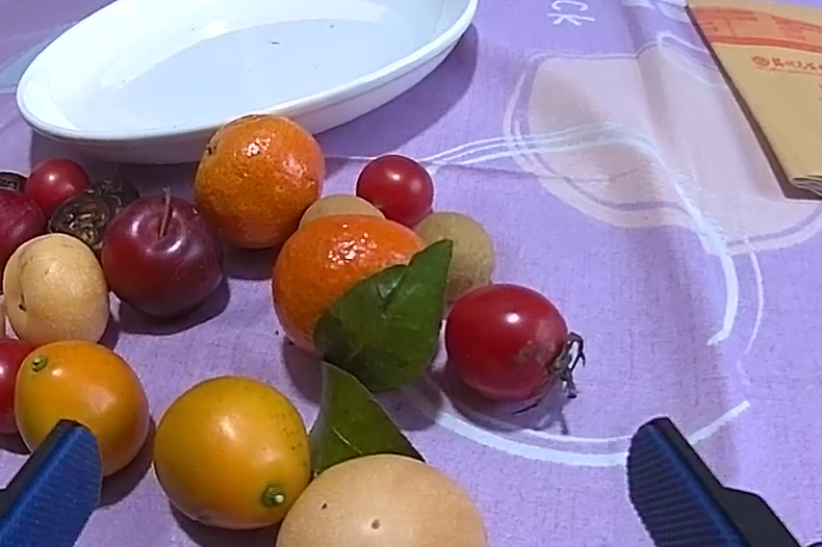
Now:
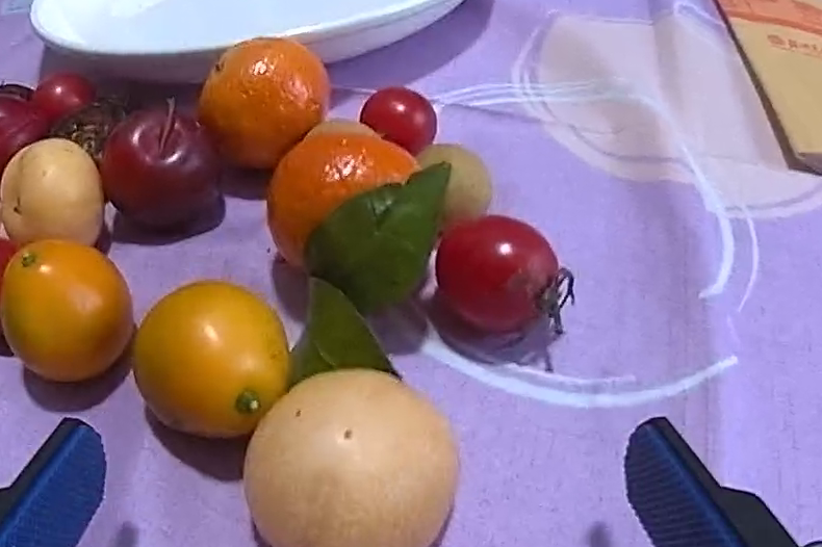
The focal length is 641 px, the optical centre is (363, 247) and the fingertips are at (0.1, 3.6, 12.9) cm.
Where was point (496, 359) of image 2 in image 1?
[512, 425]
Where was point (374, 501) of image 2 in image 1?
out of view
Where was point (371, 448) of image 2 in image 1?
[399, 535]
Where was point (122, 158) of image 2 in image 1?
[122, 250]
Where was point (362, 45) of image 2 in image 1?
[352, 111]
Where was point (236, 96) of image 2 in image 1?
[231, 180]
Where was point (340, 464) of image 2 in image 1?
out of view
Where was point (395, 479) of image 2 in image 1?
out of view
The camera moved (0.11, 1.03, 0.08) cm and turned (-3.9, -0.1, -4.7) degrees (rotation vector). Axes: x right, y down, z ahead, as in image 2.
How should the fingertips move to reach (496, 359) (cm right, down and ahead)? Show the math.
In image 1: (512, 425)
Lens distortion: too large to triangulate
Depth ≈ 16.6 cm
Right of the camera = (x - centre x) * depth / focal length = (496 - 363) * 16.6 / 641 = 3.4 cm
Down from the camera = (y - centre y) * depth / focal length = (359 - 247) * 16.6 / 641 = 2.9 cm
From the fingertips = (right, down, depth) - fingertips = (3.4, 2.9, 16.6) - (0.1, 3.6, 12.9) = (3.3, -0.7, 3.7) cm
Would closing now pinch that exact spot? no
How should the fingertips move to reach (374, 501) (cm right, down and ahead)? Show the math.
In image 1: out of view, so can't triangulate
Depth ≈ 11.4 cm
Right of the camera ≈ 0.2 cm
Down from the camera ≈ 4.8 cm
From the fingertips = (right, down, depth) - fingertips = (0.2, 4.8, 11.4) - (0.1, 3.6, 12.9) = (0.1, 1.2, -1.5) cm
Would closing now pinch that exact spot? yes
